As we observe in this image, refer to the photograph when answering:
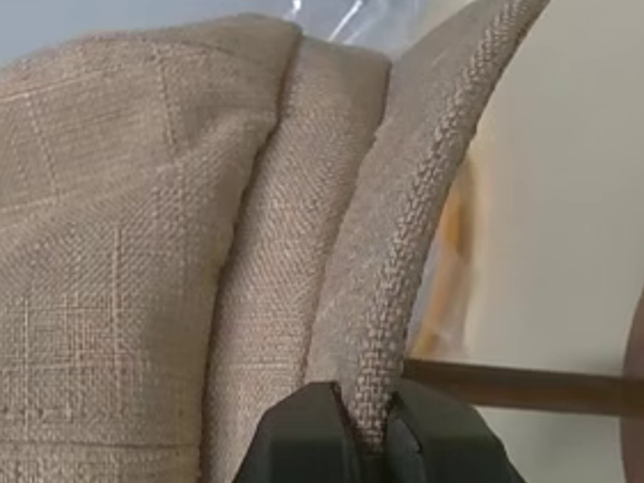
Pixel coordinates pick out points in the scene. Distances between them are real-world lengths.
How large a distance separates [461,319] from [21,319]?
1.379 ft

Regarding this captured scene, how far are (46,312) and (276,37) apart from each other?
6.5 centimetres

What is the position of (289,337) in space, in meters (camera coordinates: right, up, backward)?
(-0.004, -0.013, -0.122)

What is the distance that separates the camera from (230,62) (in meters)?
0.150

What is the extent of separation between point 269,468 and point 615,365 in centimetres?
30.9

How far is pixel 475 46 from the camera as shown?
0.359 ft

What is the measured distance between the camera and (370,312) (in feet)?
0.304

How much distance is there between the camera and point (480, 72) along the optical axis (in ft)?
0.347

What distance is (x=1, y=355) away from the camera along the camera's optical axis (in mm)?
118

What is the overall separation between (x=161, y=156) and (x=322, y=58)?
0.035 metres

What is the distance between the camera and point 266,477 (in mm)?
72

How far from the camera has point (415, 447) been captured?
0.077 meters

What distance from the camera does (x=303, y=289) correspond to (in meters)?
0.126

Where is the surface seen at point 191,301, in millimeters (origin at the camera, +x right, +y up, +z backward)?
(-19, -9, -128)

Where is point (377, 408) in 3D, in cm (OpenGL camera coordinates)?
(0.5, -1.6, -8.7)

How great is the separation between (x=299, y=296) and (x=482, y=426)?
0.049m

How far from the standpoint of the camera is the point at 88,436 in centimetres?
11.4
